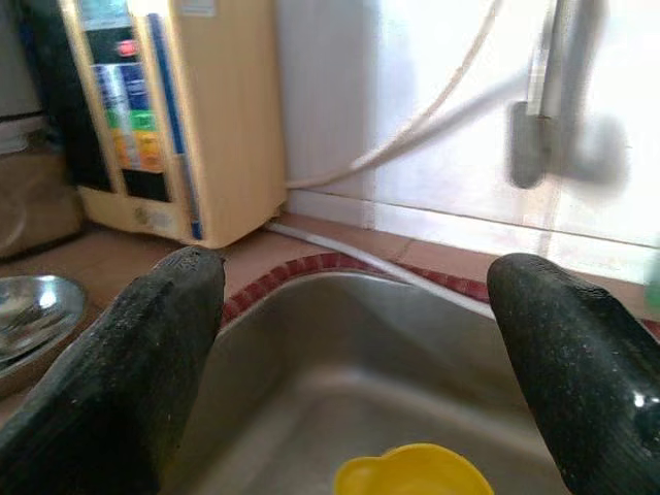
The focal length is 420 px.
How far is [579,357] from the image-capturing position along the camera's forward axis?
0.066 metres

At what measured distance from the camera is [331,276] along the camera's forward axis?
44.0cm

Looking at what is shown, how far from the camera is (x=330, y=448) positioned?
422 millimetres

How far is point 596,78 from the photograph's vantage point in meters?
0.342

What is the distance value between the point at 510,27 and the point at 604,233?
207mm

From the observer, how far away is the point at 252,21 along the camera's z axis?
0.414m

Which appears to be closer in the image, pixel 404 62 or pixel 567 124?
pixel 567 124

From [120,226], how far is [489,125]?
1.377ft

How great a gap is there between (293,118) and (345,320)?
253 mm

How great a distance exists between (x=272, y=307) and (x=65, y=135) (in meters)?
0.311

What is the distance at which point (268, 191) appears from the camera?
0.488m

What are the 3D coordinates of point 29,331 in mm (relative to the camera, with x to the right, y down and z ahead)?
(-240, 73, 327)

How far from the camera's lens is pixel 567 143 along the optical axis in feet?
1.214

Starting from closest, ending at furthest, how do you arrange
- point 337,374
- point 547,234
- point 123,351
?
point 123,351
point 547,234
point 337,374

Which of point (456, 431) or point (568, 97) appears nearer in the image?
point (568, 97)

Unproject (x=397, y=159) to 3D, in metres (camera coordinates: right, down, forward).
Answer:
(0.076, -0.091, 0.460)

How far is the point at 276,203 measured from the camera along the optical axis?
0.515 meters

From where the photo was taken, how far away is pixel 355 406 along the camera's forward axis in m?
0.457

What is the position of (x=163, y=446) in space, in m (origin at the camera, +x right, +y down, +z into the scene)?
(-0.027, 0.034, 0.067)

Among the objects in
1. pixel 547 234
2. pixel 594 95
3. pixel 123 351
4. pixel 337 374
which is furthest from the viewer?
pixel 337 374

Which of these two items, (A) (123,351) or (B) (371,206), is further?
(B) (371,206)

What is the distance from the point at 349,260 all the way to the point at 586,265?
0.236 m

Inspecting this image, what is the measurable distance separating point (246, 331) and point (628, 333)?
36.0 cm
